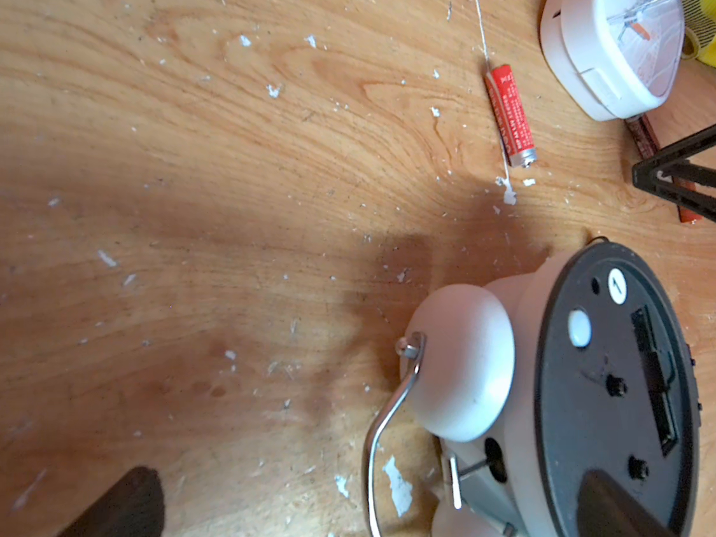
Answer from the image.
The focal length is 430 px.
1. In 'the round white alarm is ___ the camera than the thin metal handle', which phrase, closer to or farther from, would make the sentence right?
Farther from
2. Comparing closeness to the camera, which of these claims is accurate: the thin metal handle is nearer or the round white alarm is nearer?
The thin metal handle is nearer
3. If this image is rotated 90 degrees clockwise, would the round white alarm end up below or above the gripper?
Below
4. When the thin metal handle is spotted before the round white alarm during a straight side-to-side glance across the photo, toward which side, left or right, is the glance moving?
Right
